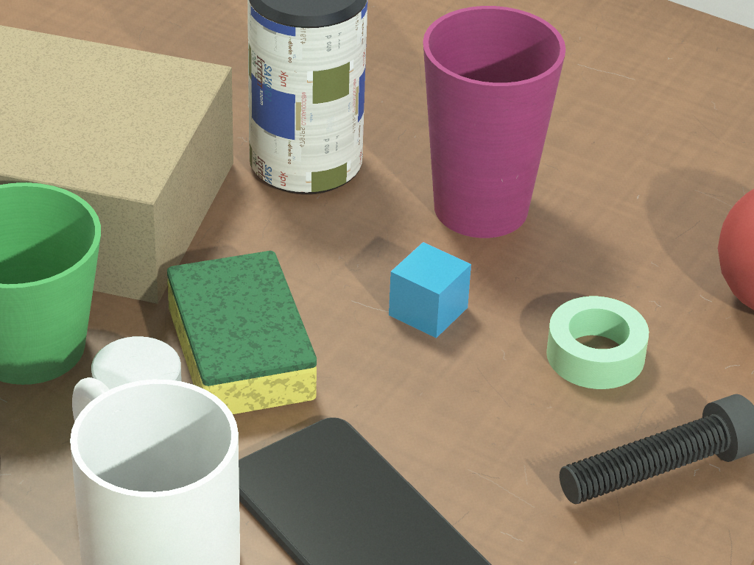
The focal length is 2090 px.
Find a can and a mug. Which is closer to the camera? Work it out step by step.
Can: at (306, 92), depth ≈ 115.1 cm
Mug: at (154, 457), depth ≈ 99.0 cm
Compare the depths: 99.0 < 115.1
Answer: mug
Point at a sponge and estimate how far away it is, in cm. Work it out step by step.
Pixel: (242, 332)
Opposite edges: (180, 344), (302, 322)
Size in pixels = √((302 - 180)² + (344 - 322)²) = 124 px
True size ≈ 6.5 cm
Depth = focal length · true size / size in pixels = 2090 · 6.5 / 124 = 109.6 cm
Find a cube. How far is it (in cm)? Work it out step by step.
Pixel: (429, 289)
Opposite edges: (412, 326), (446, 253)
Size in pixels = √((446 - 412)² + (326 - 253)²) = 81 px
True size ≈ 4.3 cm
Depth = focal length · true size / size in pixels = 2090 · 4.3 / 81 = 111.0 cm
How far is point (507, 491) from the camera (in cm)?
102.7
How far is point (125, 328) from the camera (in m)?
1.11
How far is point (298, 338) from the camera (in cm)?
106.4
